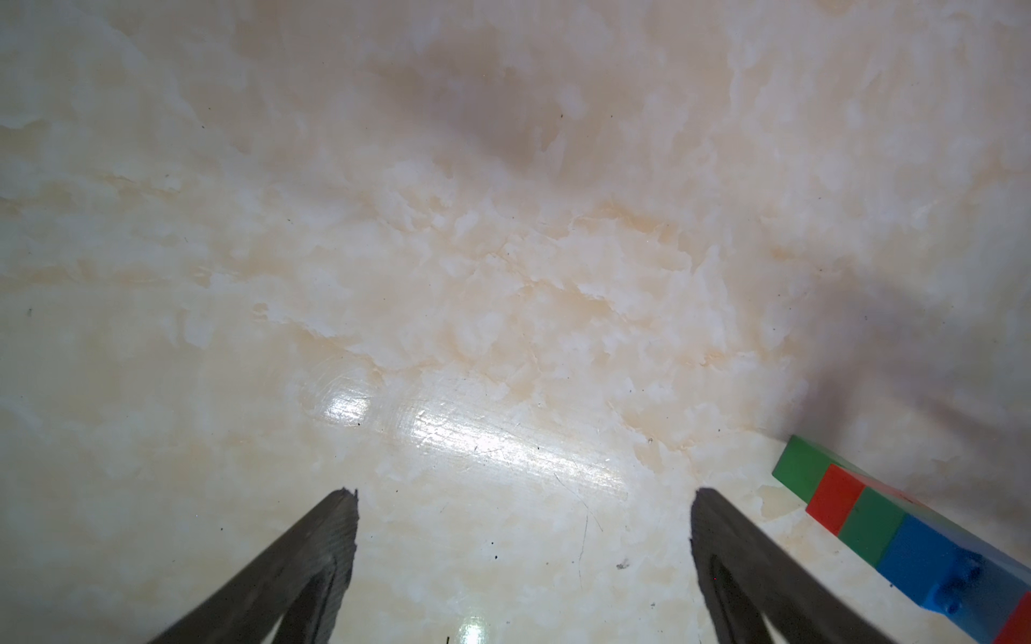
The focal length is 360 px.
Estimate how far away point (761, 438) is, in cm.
24.7
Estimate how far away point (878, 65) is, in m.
0.208
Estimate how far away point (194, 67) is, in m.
0.159
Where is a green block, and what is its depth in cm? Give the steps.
Location: (803, 463)
Endpoints: (804, 501), (831, 452)
Apparent size = sqrt((831 - 804)^2 + (501 - 452)^2) = 56 px
Actual size: about 3.4 cm
Depth = focal length * actual size / apparent size = 360 * 3.4 / 56 = 21.9 cm
